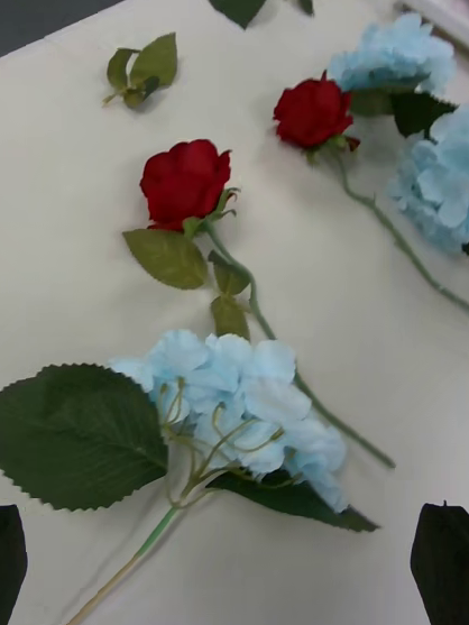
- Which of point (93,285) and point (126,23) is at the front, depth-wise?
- It's point (93,285).
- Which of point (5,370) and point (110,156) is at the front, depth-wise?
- It's point (5,370).
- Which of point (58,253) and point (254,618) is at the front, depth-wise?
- It's point (254,618).
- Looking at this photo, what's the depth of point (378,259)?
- 44.9 centimetres or so.
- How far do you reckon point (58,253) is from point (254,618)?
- Estimated: 29.6 centimetres.
